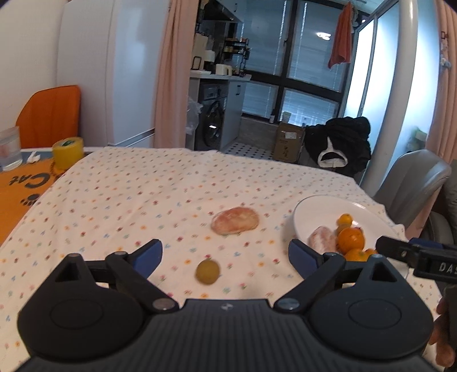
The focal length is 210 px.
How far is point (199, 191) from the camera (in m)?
0.371
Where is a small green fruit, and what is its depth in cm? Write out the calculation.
Pixel: (208, 272)
Endpoints: (196, 267), (219, 276)
Apparent size = sqrt((219 - 196)^2 + (276 - 267)^2) = 25 px
Actual size: about 2.6 cm
Depth = focal length * actual size / apparent size = 210 * 2.6 / 25 = 21.8 cm
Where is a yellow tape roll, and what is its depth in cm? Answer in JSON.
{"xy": [68, 152], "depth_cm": 36.1}
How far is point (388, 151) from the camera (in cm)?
99.6
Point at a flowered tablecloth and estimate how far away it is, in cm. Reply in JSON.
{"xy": [143, 195], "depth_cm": 33.3}
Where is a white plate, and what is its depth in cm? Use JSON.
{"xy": [368, 213], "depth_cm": 32.0}
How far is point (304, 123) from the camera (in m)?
2.580
